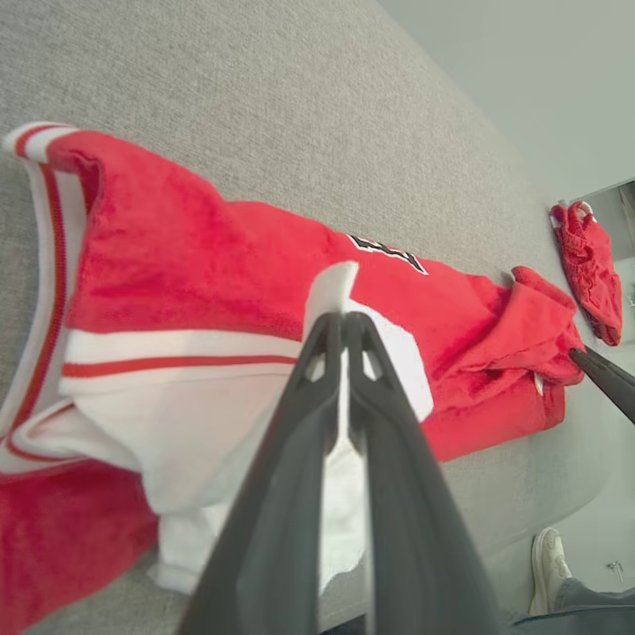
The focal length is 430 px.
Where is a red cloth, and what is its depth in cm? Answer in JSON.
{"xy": [586, 248], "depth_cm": 56.3}
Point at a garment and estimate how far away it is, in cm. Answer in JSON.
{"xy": [178, 270], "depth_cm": 12.9}
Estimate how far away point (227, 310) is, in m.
0.14
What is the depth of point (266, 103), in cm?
22.6
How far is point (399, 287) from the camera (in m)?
0.25
